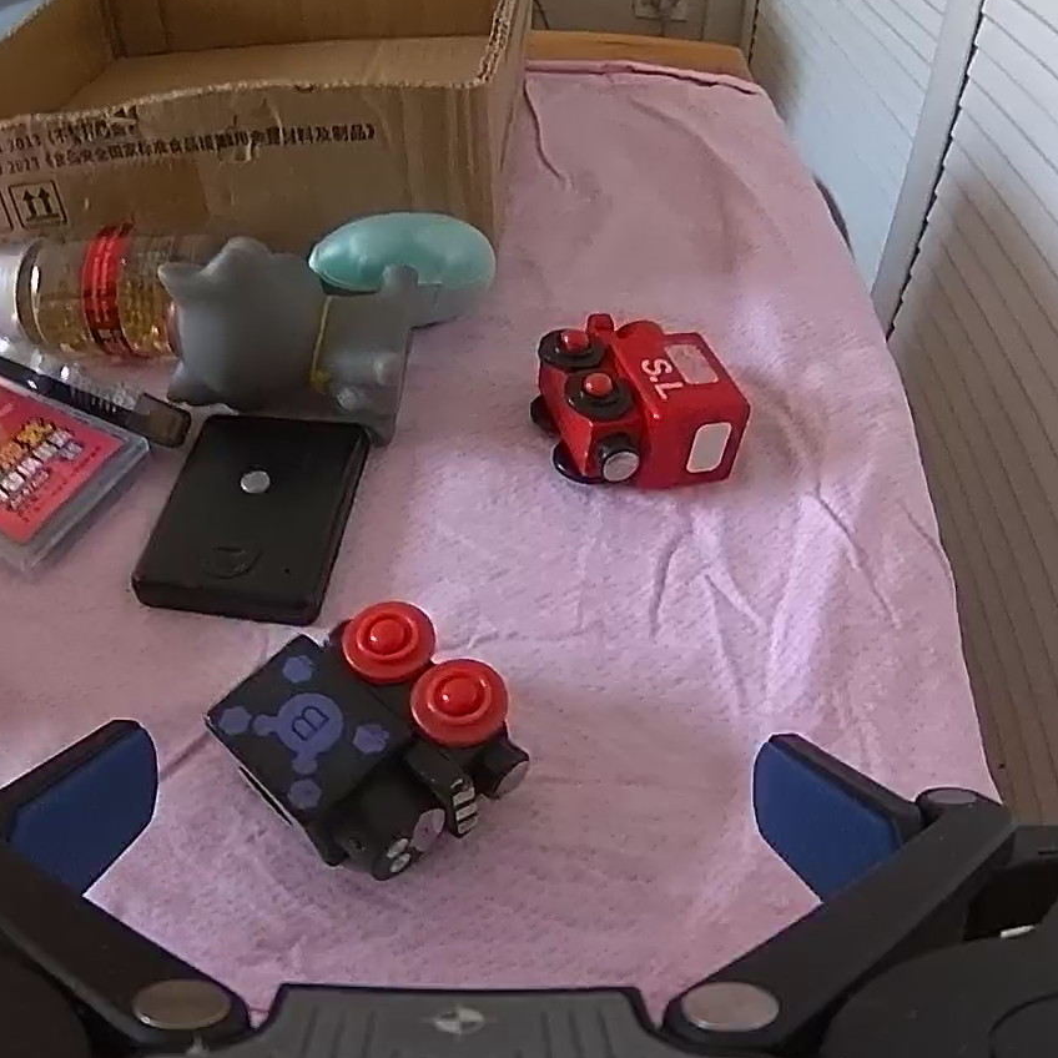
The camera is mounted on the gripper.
<question>After turning the picture upside down, would the black toy located at x=374, y=742 end up nearer the top edge than the red toy train located at x=638, y=404? Answer in JSON.</question>
<answer>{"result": "yes"}</answer>
<question>Turned upside down by a half turn, would the image show the cardboard box located at x=277, y=95 in its left half? Answer in JSON.</question>
<answer>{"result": "no"}</answer>
